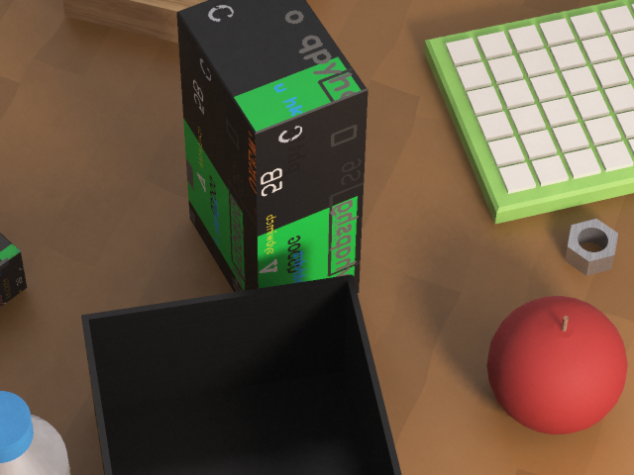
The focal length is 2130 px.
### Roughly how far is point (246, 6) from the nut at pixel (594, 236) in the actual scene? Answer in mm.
Approximately 249 mm.

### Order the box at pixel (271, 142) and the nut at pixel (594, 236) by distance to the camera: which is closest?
The box.

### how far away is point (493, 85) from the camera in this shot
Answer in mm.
Approximately 1214 mm.

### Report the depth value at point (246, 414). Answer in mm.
Approximately 1096 mm.

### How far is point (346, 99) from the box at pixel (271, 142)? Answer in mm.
Approximately 40 mm.

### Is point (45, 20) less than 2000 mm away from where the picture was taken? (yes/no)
Yes.

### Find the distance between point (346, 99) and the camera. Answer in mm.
Approximately 1006 mm.

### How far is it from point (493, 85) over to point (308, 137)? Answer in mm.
Approximately 229 mm.

